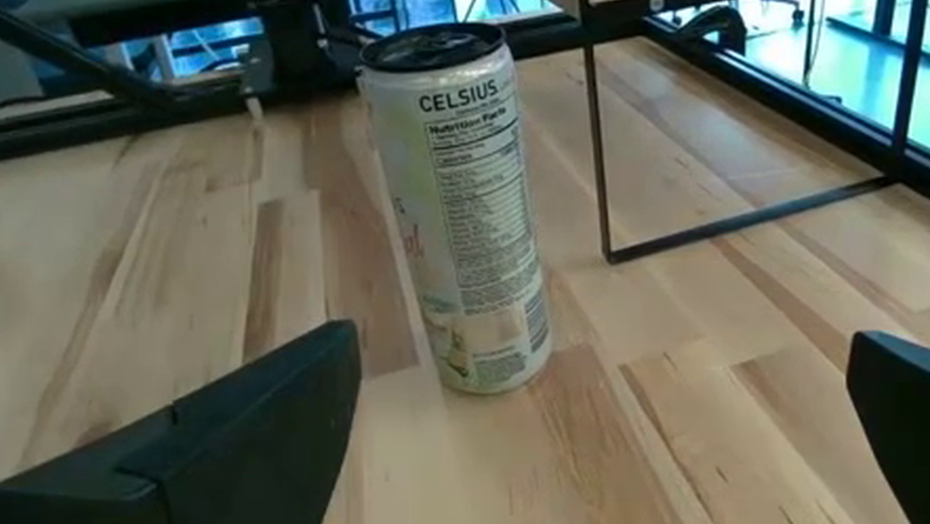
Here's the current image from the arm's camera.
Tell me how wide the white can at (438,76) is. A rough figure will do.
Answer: About 5 centimeters
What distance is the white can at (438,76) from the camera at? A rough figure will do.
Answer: About 23 centimeters
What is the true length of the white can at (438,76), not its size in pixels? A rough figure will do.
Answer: About 16 centimeters
